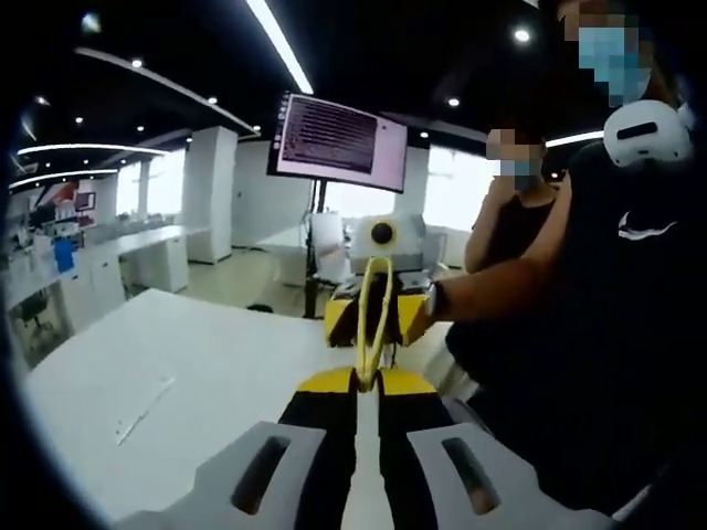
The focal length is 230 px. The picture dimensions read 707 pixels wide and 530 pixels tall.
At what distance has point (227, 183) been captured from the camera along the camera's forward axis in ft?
11.93

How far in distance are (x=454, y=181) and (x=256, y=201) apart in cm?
407.3

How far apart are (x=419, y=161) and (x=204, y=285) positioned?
434.6cm

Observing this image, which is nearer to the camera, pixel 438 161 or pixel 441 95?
pixel 441 95

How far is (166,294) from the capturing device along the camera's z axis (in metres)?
0.84

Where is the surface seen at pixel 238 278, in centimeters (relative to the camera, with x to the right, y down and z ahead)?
(-185.5, 15.9, 312.4)

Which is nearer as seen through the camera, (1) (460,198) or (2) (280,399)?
(2) (280,399)

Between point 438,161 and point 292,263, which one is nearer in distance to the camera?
point 292,263

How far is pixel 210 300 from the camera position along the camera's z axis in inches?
91.38

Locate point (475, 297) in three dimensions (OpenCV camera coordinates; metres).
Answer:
(0.167, 0.043, 0.315)

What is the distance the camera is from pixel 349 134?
2.711 ft

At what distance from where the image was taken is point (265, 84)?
2.34 meters

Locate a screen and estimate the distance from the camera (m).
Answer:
(340, 138), 0.812 m

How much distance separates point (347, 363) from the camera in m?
0.64

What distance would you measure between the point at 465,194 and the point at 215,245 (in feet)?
16.17

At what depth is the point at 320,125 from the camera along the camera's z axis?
754 millimetres

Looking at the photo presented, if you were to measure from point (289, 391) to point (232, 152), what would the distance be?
15.095 feet

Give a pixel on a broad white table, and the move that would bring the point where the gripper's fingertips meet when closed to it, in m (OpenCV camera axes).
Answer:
(188, 363), offset (-0.499, 0.225, 0.366)

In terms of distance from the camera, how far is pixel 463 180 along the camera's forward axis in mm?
4254
